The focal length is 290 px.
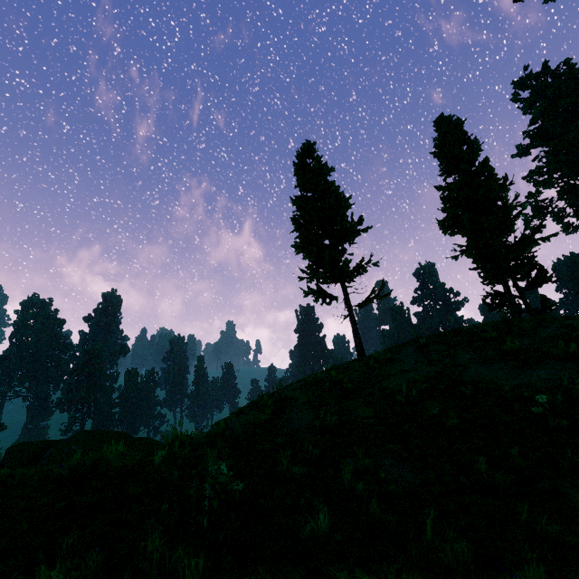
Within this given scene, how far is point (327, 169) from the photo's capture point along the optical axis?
20.7 metres

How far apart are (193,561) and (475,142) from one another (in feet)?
84.3

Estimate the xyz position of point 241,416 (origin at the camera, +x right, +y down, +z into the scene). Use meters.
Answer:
(-1.78, 4.67, 10.62)

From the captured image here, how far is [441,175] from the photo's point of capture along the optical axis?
22.3 meters

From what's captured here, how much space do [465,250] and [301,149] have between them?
45.6 feet

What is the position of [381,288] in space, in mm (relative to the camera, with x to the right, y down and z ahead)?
(5278, -78, 16641)

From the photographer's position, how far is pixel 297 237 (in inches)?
784

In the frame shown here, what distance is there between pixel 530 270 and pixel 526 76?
181 ft

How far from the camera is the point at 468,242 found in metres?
17.2

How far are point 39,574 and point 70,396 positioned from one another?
3939 inches

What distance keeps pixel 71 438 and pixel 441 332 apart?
50.4ft

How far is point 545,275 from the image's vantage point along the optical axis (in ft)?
71.0

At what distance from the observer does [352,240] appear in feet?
61.9

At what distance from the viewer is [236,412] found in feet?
37.7

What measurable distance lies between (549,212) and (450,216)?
43767 mm

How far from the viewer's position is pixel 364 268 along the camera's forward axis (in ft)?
61.4

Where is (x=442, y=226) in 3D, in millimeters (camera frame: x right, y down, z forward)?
(10585, -4340, 19984)

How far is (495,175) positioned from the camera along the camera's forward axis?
17953 mm
